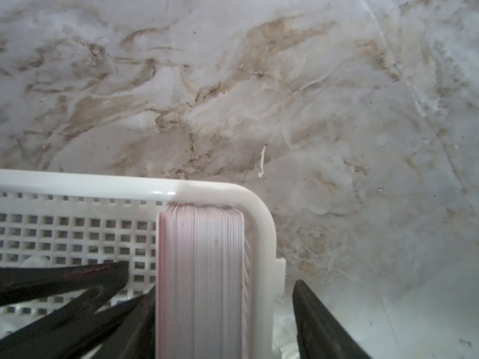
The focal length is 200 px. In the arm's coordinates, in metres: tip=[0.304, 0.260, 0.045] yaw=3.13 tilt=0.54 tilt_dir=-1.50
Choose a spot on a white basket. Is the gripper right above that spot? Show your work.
White basket: pixel (46, 218)
Spot straight below the gripper: (231, 270)
Gap right in the image: about -0.113 m
Gap up in the image: about 0.030 m
Image right, in the arm's axes = (cos(yaw), sin(yaw)) = (cos(3.13), sin(3.13)) = (-1.000, 0.012)
Image up, in the arm's axes = (-sin(yaw), cos(yaw)) = (-0.012, -1.000)
Move = gap right * image right + gap up * image up = -0.113 * (-1.000, 0.012) + 0.030 * (-0.012, -1.000) = (0.113, -0.031) m
Target = tip + move = (0.304, 0.260) + (0.113, -0.031) = (0.417, 0.229) m
Length of the move = sqrt(0.113^2 + (-0.031)^2) = 0.117 m
Lined up (within 0.02 m)? 0.117 >= 0.02, so no
